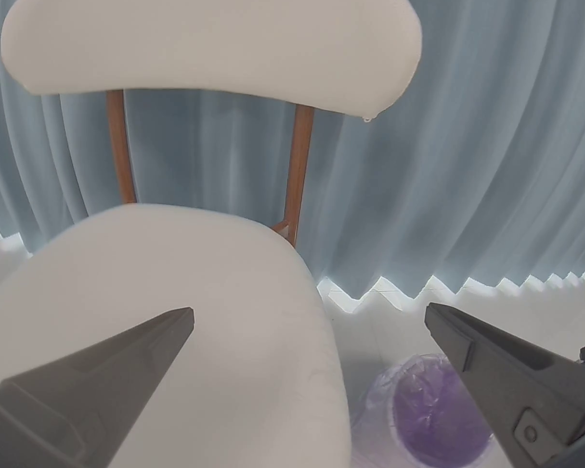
<question>Need to know if the surface at (296,154) is further from the camera than the surface at (133,188). Answer yes or no.</question>
<answer>no</answer>
<question>camera-to-surface at (461,166) minus camera-to-surface at (328,402)?</question>
<answer>approx. 33.4 centimetres</answer>
<question>The surface at (232,196) nearer to the lens than the surface at (254,351)? Answer yes or no.</question>
<answer>no</answer>
<question>Would you say the surface at (356,107) sits under 30 centimetres away from the camera? Answer yes or no.</question>
<answer>yes</answer>
<question>Estimate the true distance between the surface at (328,402) and the surface at (133,188).</question>
<answer>approx. 45.4 centimetres</answer>
